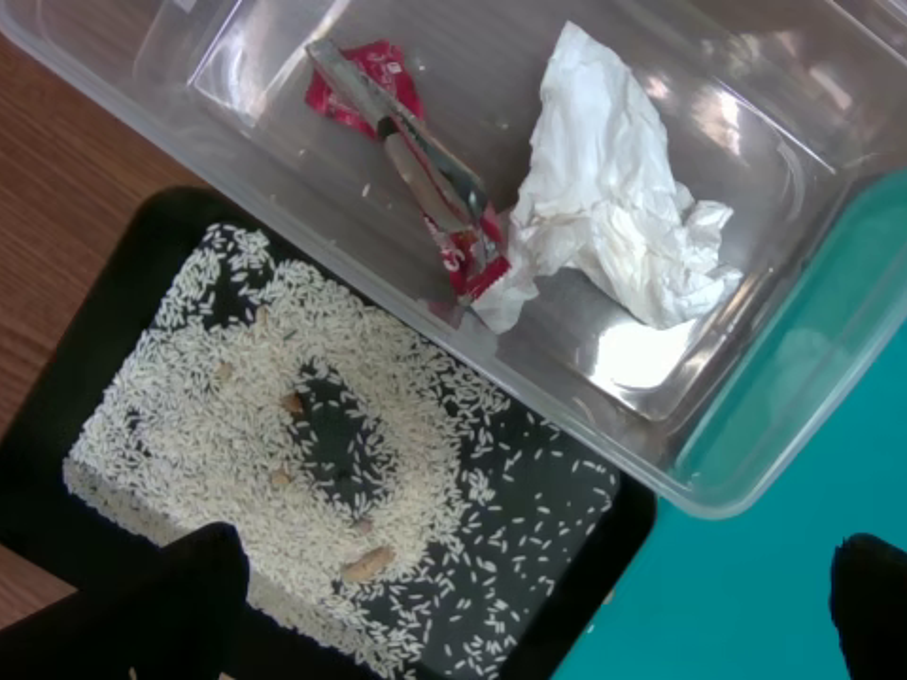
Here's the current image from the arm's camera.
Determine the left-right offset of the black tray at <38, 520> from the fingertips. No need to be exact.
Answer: 24 centimeters to the left.
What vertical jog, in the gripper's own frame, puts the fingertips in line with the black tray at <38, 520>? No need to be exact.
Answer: 13 centimeters down.
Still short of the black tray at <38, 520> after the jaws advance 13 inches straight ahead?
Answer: No.
